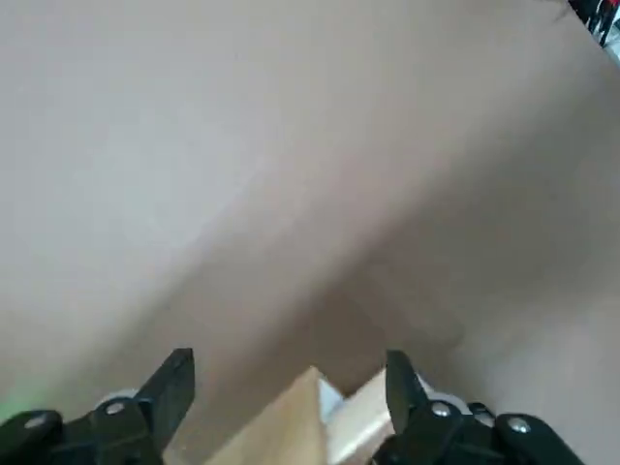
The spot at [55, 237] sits 0.504 metres from the camera.
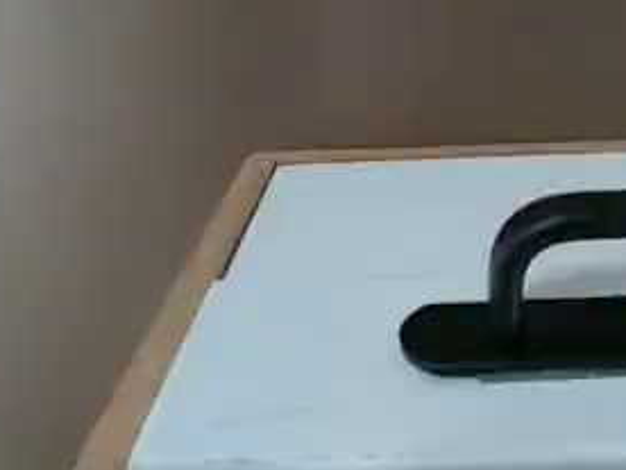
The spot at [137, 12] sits 0.335 metres from the camera.
